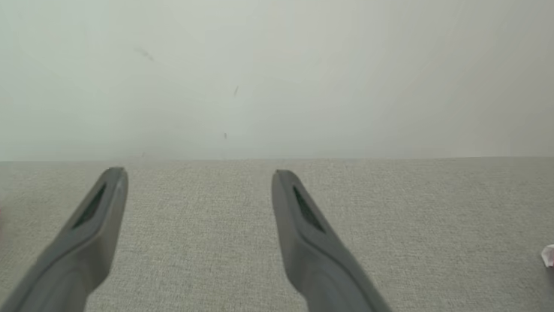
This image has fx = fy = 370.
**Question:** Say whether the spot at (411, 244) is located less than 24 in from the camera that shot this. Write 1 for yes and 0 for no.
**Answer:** 1

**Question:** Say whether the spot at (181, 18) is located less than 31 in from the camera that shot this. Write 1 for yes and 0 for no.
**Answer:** 1

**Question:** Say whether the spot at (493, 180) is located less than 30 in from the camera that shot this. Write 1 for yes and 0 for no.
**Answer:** 1

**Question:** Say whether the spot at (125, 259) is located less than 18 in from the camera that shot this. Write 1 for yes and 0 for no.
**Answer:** 1

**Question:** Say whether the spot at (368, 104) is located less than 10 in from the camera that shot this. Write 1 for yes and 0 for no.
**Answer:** 0

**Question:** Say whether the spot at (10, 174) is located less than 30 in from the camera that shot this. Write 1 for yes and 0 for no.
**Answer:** 1

